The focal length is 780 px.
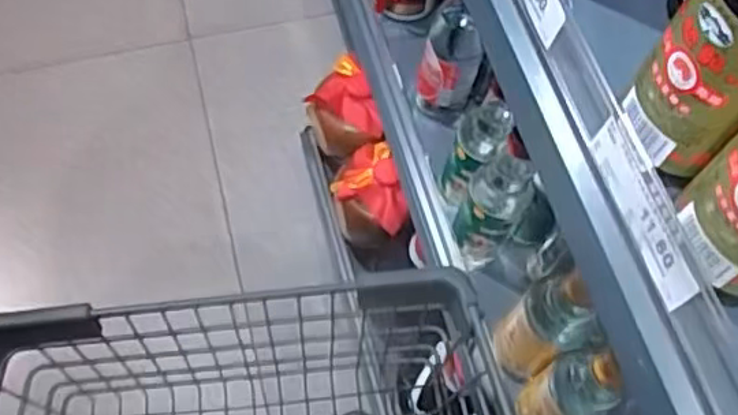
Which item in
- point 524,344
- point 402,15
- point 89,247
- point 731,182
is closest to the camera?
point 731,182

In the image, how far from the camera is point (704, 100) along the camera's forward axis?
1.201ft

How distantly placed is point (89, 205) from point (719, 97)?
1190 millimetres

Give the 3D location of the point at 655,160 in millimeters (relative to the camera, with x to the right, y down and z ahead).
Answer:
(150, -25, 410)

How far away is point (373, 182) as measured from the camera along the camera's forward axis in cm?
105.1

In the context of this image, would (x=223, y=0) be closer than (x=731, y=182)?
No

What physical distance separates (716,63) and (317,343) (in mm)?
706

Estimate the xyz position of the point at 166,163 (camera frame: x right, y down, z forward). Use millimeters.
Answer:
(-363, -81, 1391)

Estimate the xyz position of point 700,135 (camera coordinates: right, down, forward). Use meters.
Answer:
(0.163, -0.036, 0.384)

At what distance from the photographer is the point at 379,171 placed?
1.08 metres

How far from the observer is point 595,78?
443 millimetres

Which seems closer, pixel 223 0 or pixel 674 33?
pixel 674 33

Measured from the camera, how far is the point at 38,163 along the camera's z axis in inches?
54.81

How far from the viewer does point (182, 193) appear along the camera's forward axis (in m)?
1.37

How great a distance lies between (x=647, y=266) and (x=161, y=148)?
3.693 feet

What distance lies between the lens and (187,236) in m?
1.35

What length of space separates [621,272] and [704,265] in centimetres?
5.3

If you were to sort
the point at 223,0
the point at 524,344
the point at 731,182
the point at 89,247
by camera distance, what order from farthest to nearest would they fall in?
the point at 223,0 > the point at 89,247 > the point at 524,344 > the point at 731,182

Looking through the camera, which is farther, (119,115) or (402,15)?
(119,115)

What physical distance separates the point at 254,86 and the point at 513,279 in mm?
803

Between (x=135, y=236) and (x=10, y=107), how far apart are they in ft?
1.18

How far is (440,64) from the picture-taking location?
0.76 meters

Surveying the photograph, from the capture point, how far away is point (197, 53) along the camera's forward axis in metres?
1.49
